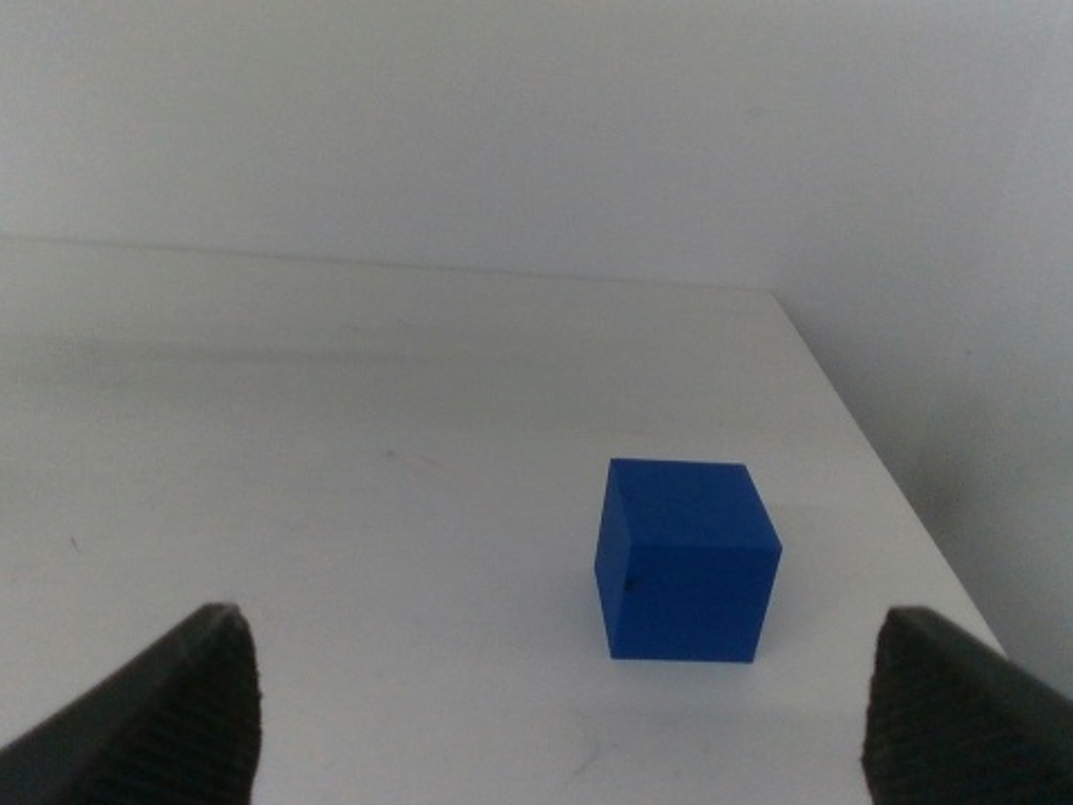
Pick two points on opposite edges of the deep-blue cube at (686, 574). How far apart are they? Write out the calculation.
Actual size ≈ 6.7 cm
Opposite edges: (683, 659), (692, 465)
Size in pixels = √((692 - 683)² + (659 - 465)²) = 194 px
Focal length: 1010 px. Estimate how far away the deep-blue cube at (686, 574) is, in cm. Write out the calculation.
Depth = focal length · actual size / size in pixels = 1010 · 6.7 / 194 = 34.9 cm
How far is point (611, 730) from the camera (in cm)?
31.5
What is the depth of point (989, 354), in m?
0.629
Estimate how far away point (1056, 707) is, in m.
0.091
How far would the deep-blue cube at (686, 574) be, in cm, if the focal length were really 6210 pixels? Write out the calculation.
Depth = focal length · actual size / size in pixels = 6210 · 6.7 / 194 = 214.5 cm
